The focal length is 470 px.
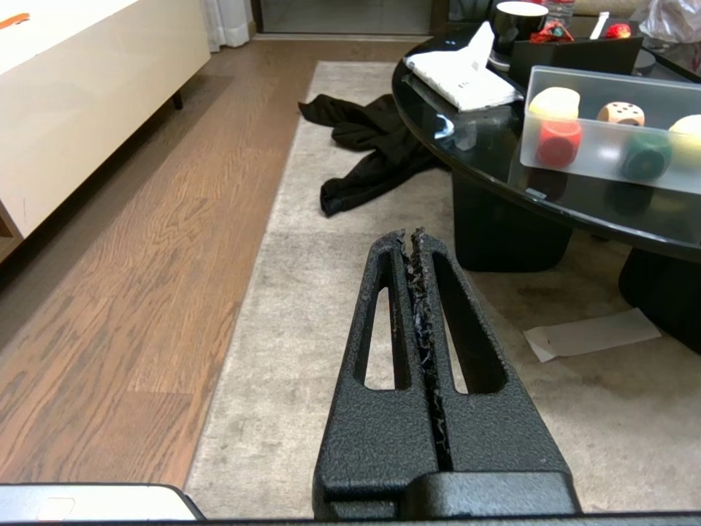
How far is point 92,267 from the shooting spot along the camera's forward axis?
112.9 cm

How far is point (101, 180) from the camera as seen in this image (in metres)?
1.416

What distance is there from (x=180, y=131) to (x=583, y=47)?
4.377ft

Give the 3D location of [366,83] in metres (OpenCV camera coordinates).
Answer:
(0.064, -0.736, 1.970)

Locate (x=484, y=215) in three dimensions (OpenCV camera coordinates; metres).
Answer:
(0.275, -0.098, 0.982)

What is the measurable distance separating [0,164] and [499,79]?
95.4 cm

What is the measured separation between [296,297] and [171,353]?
0.271m

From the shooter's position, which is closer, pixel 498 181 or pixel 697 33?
pixel 498 181

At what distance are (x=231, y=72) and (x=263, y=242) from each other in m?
1.217

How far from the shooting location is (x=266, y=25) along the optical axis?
255.6 centimetres

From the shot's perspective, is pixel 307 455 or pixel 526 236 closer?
pixel 307 455

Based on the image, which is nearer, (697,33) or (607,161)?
(607,161)

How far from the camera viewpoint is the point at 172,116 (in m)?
1.751

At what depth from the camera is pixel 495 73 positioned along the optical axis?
0.838 meters

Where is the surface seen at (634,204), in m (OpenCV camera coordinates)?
(0.334, -0.069, 0.555)

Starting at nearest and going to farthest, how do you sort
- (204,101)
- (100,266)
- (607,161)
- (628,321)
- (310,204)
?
(607,161) → (628,321) → (100,266) → (310,204) → (204,101)

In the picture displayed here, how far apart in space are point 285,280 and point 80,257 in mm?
504

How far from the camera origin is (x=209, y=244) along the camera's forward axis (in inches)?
46.85

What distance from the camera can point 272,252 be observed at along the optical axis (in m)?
1.158

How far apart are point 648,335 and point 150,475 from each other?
3.077 feet

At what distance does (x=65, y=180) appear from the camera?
3.747 feet

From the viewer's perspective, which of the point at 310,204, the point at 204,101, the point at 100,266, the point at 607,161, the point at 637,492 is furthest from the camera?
the point at 204,101

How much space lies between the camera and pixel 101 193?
4.489 feet
